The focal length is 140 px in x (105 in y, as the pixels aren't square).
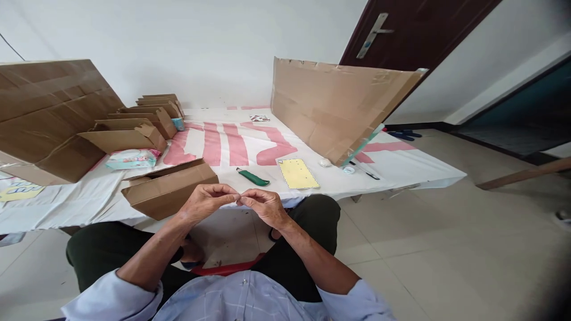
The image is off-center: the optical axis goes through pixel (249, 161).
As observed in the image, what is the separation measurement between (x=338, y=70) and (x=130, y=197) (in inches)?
29.82

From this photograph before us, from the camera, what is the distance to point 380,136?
0.796m

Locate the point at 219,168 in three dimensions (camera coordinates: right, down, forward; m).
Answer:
(-0.129, 0.039, 0.602)

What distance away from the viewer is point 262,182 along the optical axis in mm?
524

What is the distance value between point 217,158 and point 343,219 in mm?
931

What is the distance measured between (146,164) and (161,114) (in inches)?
13.38

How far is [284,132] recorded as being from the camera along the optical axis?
0.844 metres

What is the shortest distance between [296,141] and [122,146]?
811mm

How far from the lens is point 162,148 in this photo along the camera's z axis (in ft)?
2.283

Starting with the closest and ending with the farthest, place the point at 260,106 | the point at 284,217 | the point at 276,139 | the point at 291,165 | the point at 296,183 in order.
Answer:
the point at 284,217 → the point at 296,183 → the point at 291,165 → the point at 276,139 → the point at 260,106

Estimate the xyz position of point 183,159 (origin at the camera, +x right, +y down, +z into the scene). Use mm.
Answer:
(-307, -9, 646)

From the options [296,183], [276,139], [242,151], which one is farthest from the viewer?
[276,139]

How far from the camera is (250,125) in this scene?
0.913 meters

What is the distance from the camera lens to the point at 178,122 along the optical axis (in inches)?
32.50

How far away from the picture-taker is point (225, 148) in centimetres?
71.8

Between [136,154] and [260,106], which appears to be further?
[260,106]

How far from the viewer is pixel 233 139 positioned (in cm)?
78.4

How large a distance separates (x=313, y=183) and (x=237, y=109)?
103.1 centimetres

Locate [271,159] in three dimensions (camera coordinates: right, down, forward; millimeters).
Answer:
(101, -12, 648)

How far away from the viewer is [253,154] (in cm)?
67.5

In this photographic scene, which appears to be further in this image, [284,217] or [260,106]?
[260,106]

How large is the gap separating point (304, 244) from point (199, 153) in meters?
0.605
